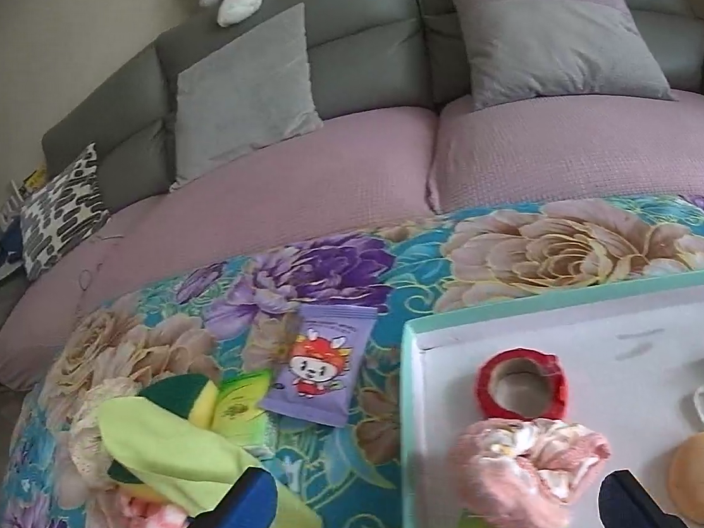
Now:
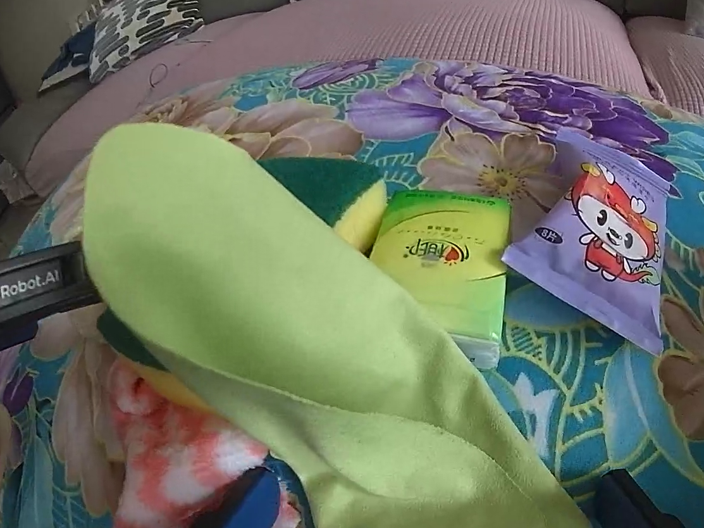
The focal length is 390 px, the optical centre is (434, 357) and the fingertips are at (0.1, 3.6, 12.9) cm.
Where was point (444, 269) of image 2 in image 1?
[238, 418]
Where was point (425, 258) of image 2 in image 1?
[231, 415]
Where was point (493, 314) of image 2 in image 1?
[259, 433]
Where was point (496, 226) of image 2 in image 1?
[261, 387]
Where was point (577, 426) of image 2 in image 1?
[311, 473]
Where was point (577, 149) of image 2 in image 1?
[304, 320]
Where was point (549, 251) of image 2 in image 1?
[281, 393]
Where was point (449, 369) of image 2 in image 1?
[243, 462]
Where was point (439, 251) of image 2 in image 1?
[236, 409]
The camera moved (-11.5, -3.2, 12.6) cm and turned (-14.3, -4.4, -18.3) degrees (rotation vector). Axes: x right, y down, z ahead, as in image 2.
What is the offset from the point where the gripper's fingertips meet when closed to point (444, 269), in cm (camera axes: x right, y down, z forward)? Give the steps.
Same point in image 1: (238, 418)
Lens distortion: too large to triangulate
Depth ≈ 12.0 cm
Right of the camera = (x - centre x) · depth / focal length = (444 - 434) · 12.0 / 390 = 0.3 cm
Down from the camera = (y - centre y) · depth / focal length = (269 - 357) · 12.0 / 390 = -2.7 cm
Offset = (right, down, depth) - fingertips = (0.3, -2.7, 12.0) - (0.1, 3.6, 12.9) = (0.2, -6.3, -0.9) cm
Between the fingers? no
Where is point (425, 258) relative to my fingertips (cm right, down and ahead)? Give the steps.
Same point in image 1: (231, 415)
Lens distortion: too large to triangulate
Depth ≈ 12.2 cm
Right of the camera = (x - centre x) · depth / focal length = (425 - 434) · 12.2 / 390 = -0.3 cm
Down from the camera = (y - centre y) · depth / focal length = (258 - 357) · 12.2 / 390 = -3.1 cm
Offset = (right, down, depth) - fingertips = (-0.3, -3.1, 12.2) - (0.1, 3.6, 12.9) = (-0.4, -6.7, -0.7) cm
Between the fingers? no
